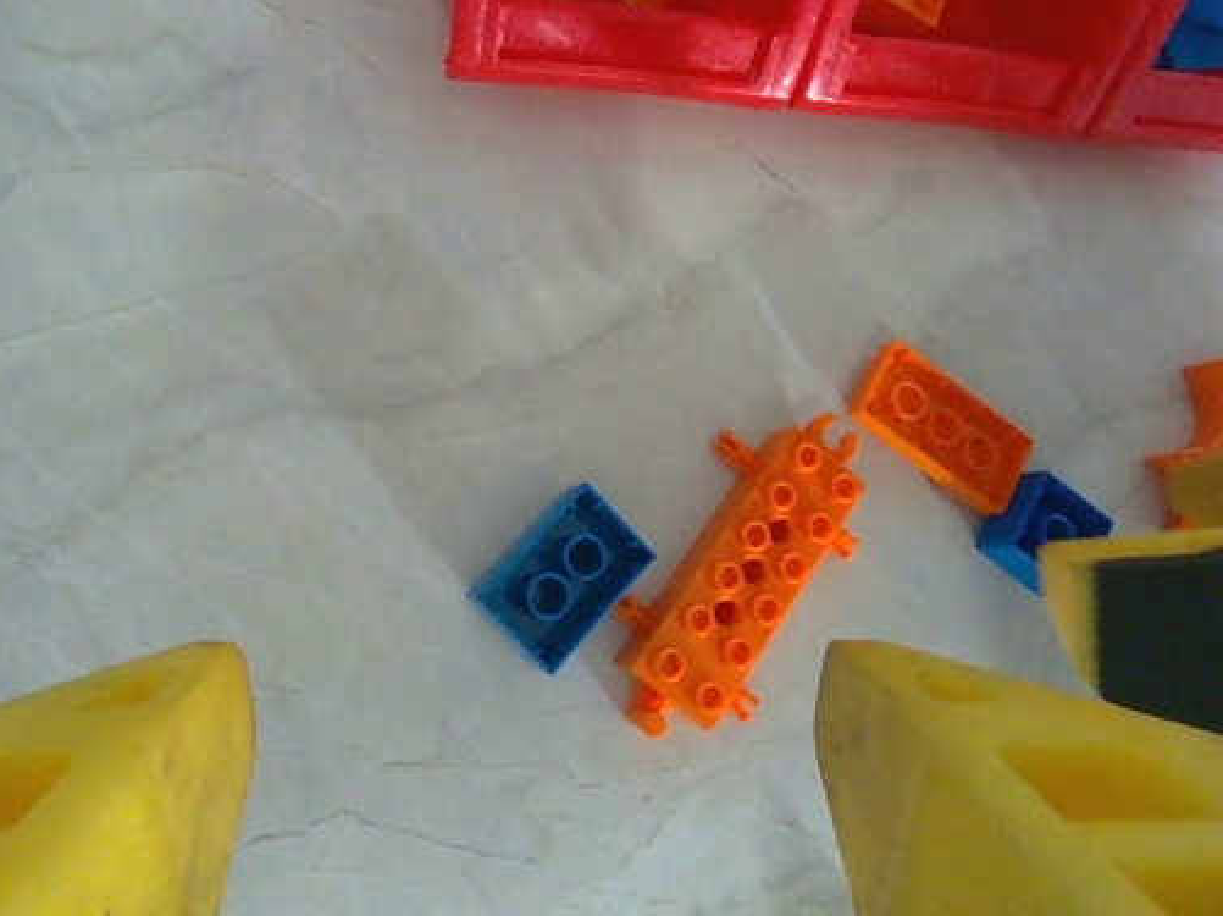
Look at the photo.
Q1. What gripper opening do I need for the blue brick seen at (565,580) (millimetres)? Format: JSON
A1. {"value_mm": 48}

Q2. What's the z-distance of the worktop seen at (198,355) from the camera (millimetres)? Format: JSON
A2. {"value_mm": 295}

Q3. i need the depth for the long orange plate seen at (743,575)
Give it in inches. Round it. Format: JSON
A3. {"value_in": 12}

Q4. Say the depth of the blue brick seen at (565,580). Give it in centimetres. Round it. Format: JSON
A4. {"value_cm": 28}

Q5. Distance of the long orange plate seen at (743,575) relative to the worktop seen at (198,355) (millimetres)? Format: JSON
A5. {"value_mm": 183}

